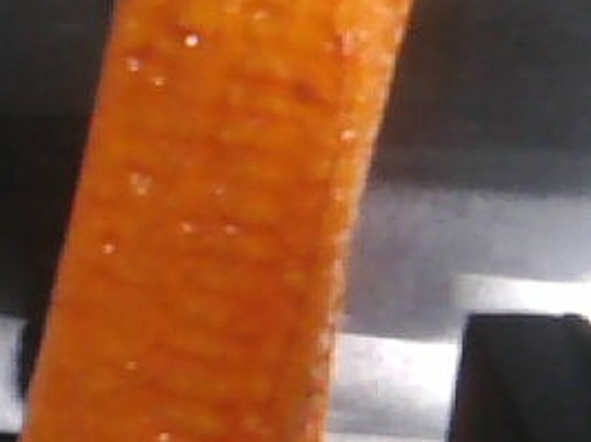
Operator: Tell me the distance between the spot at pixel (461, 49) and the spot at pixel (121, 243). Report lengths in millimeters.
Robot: 62 mm
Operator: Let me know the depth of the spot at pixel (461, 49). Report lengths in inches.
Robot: 6 in
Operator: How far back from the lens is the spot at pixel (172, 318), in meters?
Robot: 0.13 m
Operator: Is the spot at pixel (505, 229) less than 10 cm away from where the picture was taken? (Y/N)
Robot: N
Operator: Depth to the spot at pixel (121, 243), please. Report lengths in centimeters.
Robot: 13 cm
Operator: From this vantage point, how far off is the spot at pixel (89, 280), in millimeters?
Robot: 132 mm
